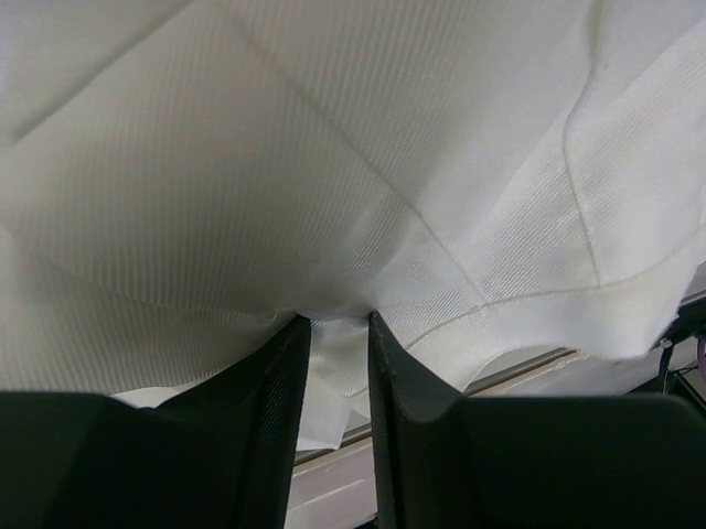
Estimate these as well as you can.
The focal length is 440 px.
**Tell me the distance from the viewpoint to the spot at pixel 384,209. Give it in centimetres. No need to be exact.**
about 11 cm

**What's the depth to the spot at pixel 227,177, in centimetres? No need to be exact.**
about 9 cm

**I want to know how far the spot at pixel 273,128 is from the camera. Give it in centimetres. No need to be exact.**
about 9 cm

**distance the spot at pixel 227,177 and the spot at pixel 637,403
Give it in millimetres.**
about 79 mm

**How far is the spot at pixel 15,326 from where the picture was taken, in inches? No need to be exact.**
about 4 in

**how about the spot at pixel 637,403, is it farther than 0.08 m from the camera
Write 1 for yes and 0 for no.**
0

